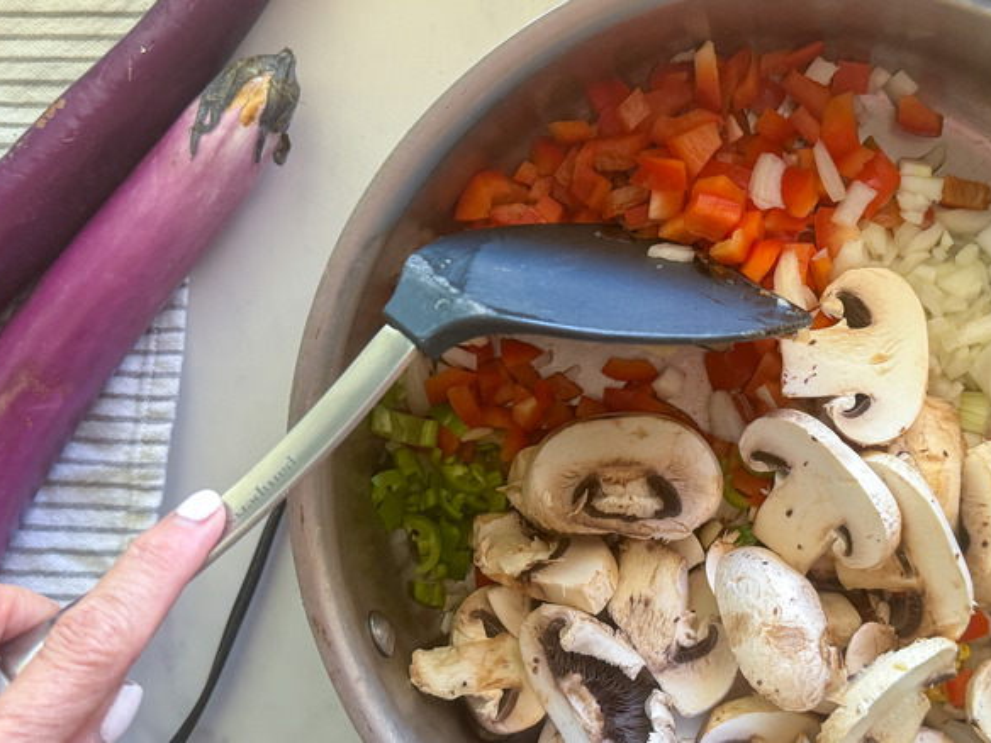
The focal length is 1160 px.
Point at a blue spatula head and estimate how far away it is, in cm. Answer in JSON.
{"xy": [577, 292], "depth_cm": 26.4}
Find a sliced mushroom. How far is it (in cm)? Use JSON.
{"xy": [618, 479], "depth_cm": 29.0}
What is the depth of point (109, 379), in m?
0.313
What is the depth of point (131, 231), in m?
0.296
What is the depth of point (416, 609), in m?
0.310
